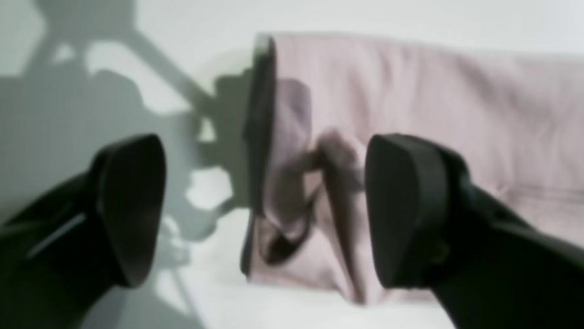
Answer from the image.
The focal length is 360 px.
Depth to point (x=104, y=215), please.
7.3 cm
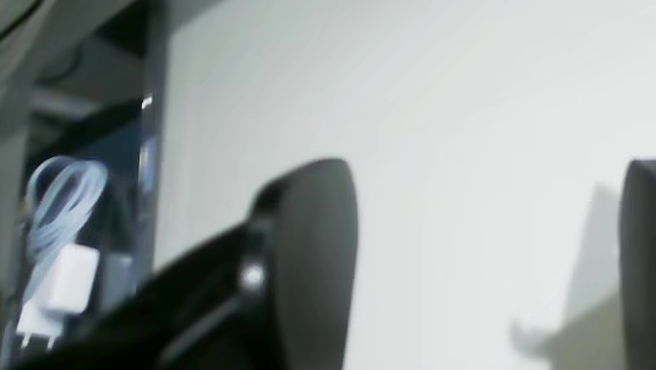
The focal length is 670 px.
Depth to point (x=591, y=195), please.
28.9 cm
